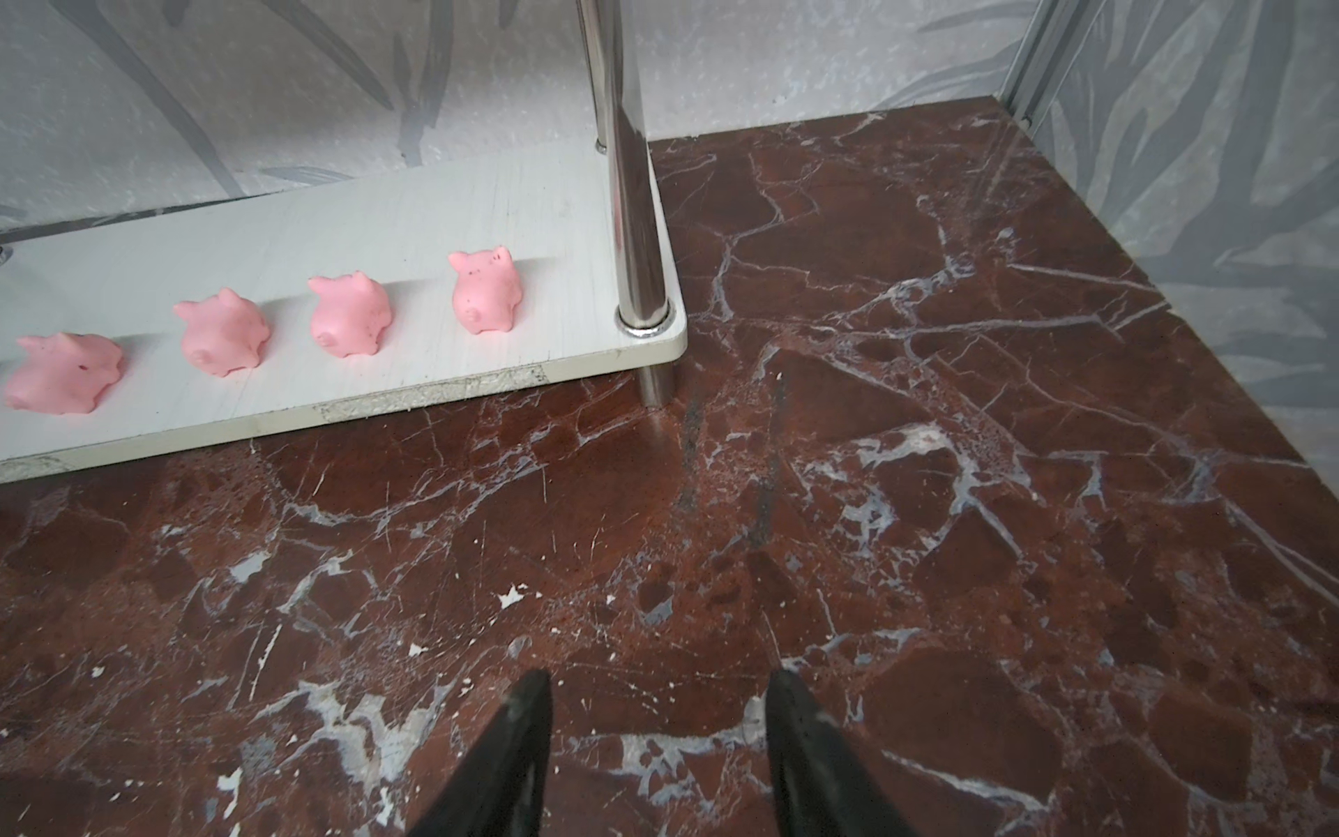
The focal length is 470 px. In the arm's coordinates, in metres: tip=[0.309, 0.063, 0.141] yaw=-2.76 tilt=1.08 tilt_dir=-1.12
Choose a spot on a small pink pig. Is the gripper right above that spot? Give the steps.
Small pink pig: at (485, 298)
Spot straight below the gripper: (685, 736)
Offset right in the image ≈ -0.084 m
Offset up in the image ≈ 0.165 m
Image right, in the arm's axes = (cos(yaw), sin(yaw)) = (cos(-2.76), sin(-2.76)) = (-0.928, -0.372)
Image up, in the arm's axes = (-sin(yaw), cos(yaw)) = (0.372, -0.928)
Move = offset right × image right + offset up × image up = -0.084 × (-0.928, -0.372) + 0.165 × (0.372, -0.928) = (0.139, -0.122) m
Target = tip + move = (0.309, 0.063) + (0.139, -0.122) = (0.448, -0.059) m
Length of the move = √(0.139² + (-0.122)²) = 0.185 m
Lined up (within 0.02 m)? 0.185 ≥ 0.02, so no
